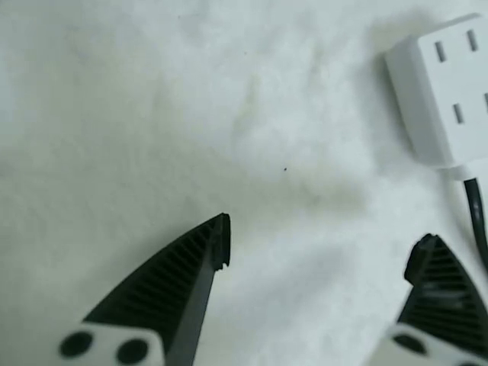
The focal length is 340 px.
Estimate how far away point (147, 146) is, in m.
0.136
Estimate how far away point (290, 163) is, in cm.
14.1
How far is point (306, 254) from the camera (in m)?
0.143
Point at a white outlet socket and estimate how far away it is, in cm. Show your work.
Location: (450, 92)
Edges: (434, 31), (464, 162)
Size in pixels = sqrt((464 - 434)^2 + (162 - 31)^2) = 134 px
Real size ≈ 4.8 cm
Depth = focal length * real size / size in pixels = 340 * 4.8 / 134 = 12.2 cm
